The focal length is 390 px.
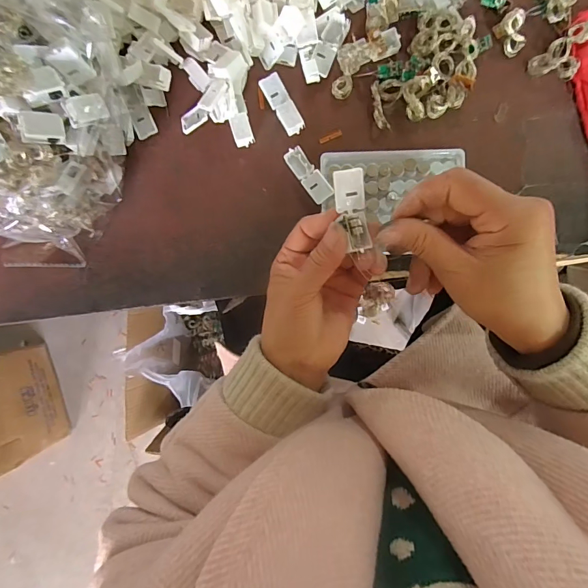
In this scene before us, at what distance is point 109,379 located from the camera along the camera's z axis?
45.27 inches

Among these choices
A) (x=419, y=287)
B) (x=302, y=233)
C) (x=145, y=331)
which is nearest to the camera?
(x=419, y=287)

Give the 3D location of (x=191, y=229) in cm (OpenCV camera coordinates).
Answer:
(-9.5, -6.0, 36.5)

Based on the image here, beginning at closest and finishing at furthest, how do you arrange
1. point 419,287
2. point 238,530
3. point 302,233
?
point 238,530 < point 419,287 < point 302,233

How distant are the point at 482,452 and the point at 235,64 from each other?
341 millimetres

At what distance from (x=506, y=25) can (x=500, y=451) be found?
0.351m

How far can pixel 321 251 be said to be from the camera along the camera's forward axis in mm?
258

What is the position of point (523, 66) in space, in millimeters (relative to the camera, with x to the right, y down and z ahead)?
(211, -209, 340)

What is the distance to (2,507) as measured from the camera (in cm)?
115.6

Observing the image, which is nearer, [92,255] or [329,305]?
[329,305]

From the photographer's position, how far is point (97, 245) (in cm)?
37.7

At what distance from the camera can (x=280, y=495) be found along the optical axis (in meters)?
0.230

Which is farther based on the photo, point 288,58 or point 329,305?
point 288,58

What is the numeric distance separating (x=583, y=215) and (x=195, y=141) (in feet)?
1.183

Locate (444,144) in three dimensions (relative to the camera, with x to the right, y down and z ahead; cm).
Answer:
(14.0, -13.9, 34.9)

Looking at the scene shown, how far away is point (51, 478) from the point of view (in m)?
1.147

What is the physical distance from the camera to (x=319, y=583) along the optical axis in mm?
180

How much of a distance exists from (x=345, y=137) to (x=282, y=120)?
60 millimetres

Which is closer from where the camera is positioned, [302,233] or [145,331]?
[302,233]

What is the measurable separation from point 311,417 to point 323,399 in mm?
19

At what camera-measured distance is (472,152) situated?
345mm

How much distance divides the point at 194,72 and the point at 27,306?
26.9 centimetres

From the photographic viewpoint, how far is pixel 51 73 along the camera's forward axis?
0.271 meters
